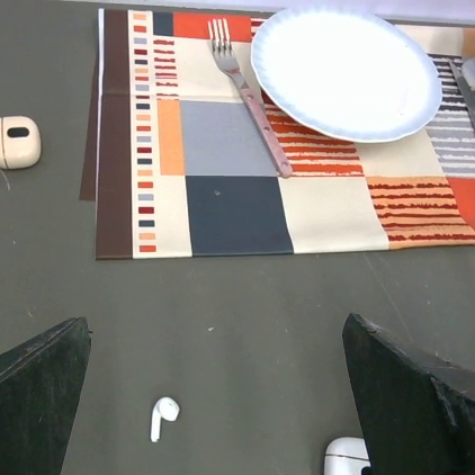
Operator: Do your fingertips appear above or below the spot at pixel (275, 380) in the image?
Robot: above
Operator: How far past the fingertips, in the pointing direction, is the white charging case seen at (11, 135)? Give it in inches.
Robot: 10.4 in
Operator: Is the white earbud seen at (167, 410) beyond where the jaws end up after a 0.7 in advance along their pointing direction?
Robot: yes
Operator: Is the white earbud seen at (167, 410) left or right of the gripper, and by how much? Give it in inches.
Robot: 1.3 in to the left
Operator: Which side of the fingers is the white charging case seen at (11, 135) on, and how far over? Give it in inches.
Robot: 7.2 in to the left
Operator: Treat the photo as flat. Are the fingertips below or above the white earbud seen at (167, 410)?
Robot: above
